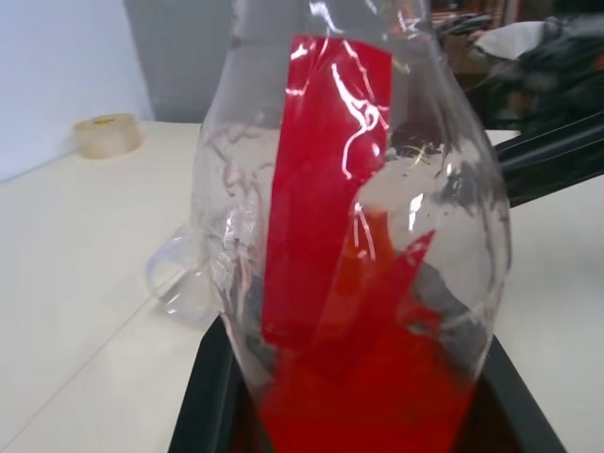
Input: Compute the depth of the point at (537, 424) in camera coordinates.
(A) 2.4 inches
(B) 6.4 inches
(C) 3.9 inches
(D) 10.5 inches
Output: (A)
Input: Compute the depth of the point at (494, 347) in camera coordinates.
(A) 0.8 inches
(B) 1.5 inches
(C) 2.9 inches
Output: (C)
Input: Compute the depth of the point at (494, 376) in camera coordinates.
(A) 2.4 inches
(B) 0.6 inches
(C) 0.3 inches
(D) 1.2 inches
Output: (A)
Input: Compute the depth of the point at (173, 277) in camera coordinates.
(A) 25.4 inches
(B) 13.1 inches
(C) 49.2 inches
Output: (B)
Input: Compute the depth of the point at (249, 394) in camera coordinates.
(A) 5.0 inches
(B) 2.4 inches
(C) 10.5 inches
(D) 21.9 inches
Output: (B)
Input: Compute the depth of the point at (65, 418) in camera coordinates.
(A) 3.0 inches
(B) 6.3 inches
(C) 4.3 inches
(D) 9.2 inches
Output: (D)
